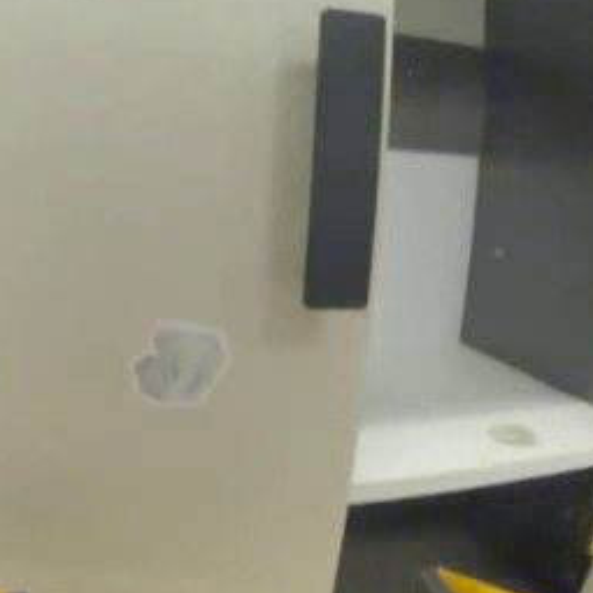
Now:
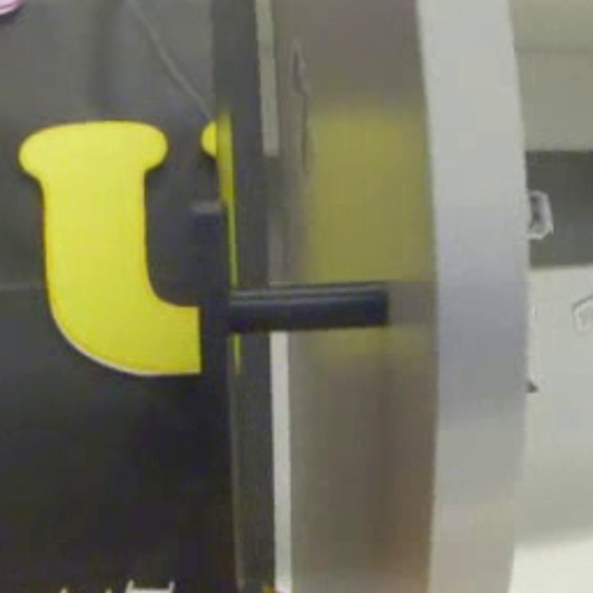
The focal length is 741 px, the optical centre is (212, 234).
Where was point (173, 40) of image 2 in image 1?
out of view
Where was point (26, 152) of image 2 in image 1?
out of view
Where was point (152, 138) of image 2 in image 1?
out of view
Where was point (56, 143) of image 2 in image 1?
out of view
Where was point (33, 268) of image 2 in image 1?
out of view
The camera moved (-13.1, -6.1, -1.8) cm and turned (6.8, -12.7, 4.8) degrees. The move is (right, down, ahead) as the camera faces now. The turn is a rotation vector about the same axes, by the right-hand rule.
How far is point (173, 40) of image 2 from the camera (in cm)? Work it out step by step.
Same point in image 1: out of view, so can't triangulate
Estimated depth ≈ 84.8 cm
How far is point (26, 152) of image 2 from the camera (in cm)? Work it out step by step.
Same point in image 1: out of view, so can't triangulate
Estimated depth ≈ 80.2 cm
